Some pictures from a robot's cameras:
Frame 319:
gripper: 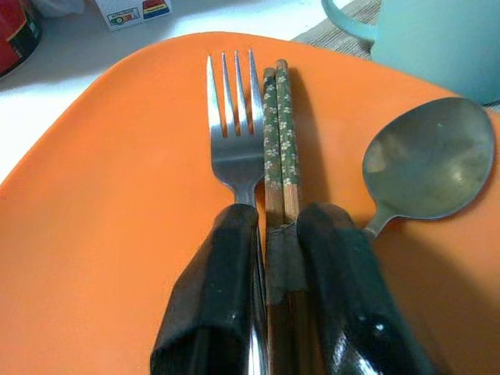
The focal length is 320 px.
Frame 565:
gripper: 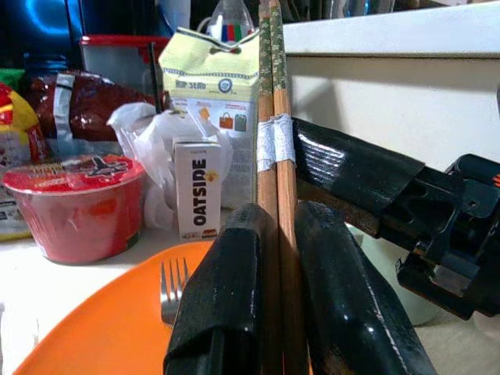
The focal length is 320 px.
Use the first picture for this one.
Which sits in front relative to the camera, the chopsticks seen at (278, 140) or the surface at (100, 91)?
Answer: The chopsticks seen at (278, 140).
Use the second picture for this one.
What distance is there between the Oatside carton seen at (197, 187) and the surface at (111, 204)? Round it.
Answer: 8 centimetres.
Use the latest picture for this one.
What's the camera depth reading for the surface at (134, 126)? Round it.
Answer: 34 centimetres.
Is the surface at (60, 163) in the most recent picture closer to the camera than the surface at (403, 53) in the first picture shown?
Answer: No.
